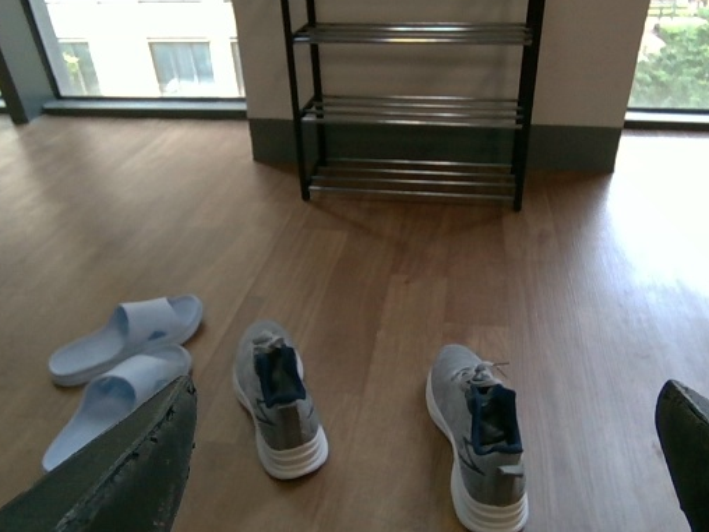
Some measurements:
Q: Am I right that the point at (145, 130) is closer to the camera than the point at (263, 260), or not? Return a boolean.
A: false
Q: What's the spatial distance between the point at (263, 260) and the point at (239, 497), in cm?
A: 48.8 centimeters
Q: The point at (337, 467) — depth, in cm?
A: 67.2 centimeters
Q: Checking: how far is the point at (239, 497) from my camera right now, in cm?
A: 64.7 centimeters
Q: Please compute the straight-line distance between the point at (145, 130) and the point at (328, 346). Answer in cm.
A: 108.3 centimeters
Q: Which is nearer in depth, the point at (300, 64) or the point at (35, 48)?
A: the point at (300, 64)
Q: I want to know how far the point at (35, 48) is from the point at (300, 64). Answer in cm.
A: 97.5 centimeters
